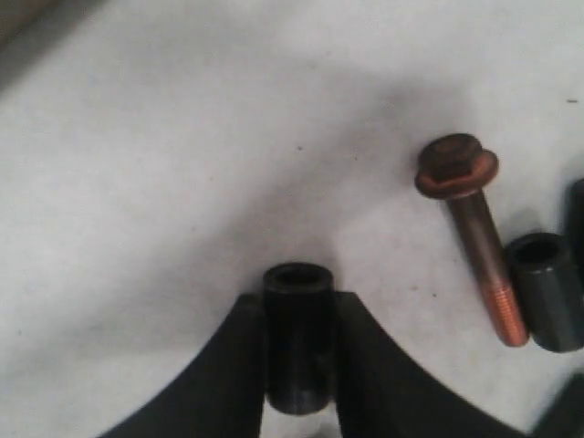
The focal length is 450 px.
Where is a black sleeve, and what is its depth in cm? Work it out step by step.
Position in the image: (298, 343)
Edges: (297, 262), (304, 414)
Span in pixels = sqrt((304 - 297)^2 + (414 - 262)^2) = 152 px
Real span: about 3.7 cm
Distance = focal length * real span / span in pixels = 450 * 3.7 / 152 = 11.0 cm
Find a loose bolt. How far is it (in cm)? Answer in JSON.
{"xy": [468, 228], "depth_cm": 12.8}
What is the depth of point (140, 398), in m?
0.124
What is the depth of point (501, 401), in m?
0.171
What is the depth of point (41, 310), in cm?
11.0
